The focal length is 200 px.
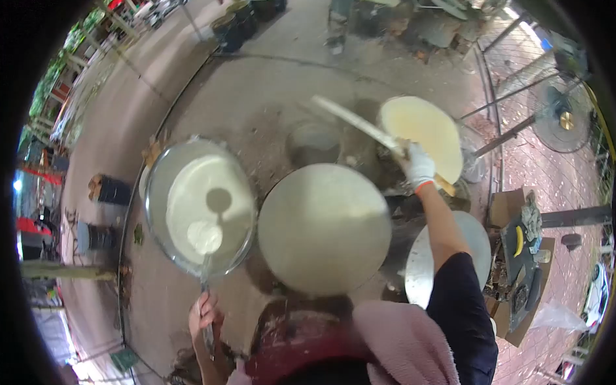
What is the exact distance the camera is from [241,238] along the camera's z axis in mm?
755

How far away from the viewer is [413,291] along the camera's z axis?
513 millimetres

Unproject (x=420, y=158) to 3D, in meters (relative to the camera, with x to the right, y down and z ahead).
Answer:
(0.305, -0.098, 0.481)

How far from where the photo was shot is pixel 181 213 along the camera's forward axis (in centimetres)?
72.7

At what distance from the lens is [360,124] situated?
568 millimetres

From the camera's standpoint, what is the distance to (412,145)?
19.43 inches

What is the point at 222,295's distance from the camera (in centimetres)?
118.9

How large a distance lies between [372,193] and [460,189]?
2.419 ft

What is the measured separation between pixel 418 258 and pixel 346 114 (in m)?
0.497

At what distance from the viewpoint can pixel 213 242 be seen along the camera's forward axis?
1.429 ft

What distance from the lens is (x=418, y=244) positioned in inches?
21.48

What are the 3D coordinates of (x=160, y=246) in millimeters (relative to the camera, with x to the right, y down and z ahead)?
(-651, 218, 683)

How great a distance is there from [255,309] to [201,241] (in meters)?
1.068

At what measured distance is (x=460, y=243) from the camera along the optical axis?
0.308 m

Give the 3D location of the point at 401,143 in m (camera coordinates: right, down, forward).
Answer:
(0.279, -0.152, 0.551)
